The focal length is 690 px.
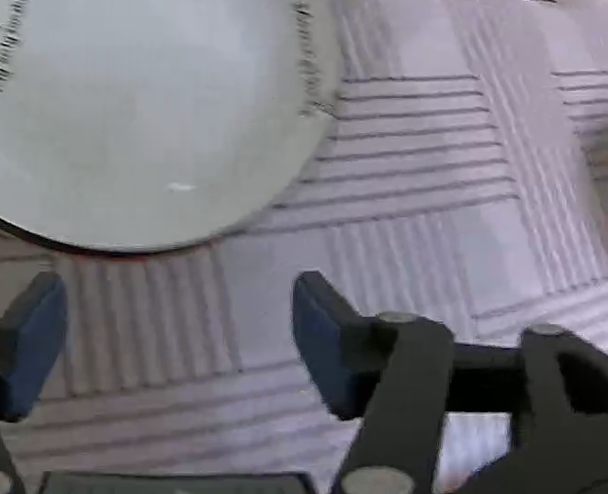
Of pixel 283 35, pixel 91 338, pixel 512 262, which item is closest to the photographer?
pixel 91 338

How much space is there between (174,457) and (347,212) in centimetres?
14.2

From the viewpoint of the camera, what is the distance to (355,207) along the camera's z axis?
340 mm

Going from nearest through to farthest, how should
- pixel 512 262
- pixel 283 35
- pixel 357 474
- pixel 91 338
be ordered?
pixel 357 474 → pixel 91 338 → pixel 283 35 → pixel 512 262

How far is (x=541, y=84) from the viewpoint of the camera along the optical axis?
41.9 cm

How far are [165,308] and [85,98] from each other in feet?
0.33

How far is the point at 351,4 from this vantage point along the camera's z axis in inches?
14.85

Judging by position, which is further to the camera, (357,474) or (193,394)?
(193,394)

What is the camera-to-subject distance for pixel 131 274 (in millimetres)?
287

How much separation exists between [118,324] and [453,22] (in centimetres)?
27.1

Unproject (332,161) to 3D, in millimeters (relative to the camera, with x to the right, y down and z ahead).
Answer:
(15, -42, 343)

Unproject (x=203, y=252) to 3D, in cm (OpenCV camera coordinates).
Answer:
(-4.4, 0.2, 30.1)

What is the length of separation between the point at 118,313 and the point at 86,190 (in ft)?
0.18

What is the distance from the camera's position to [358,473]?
0.07 meters

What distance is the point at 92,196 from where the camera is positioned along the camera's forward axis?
265 mm

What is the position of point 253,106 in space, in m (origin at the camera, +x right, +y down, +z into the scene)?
(-0.023, -0.063, 0.307)

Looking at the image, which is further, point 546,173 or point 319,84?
point 546,173

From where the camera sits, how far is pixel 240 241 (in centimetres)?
31.1

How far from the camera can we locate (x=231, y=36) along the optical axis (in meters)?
0.32

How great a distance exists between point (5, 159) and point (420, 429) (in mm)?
229

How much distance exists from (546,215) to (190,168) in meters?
0.21

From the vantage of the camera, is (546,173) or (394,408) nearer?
(394,408)

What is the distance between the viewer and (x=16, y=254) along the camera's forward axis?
0.27 m
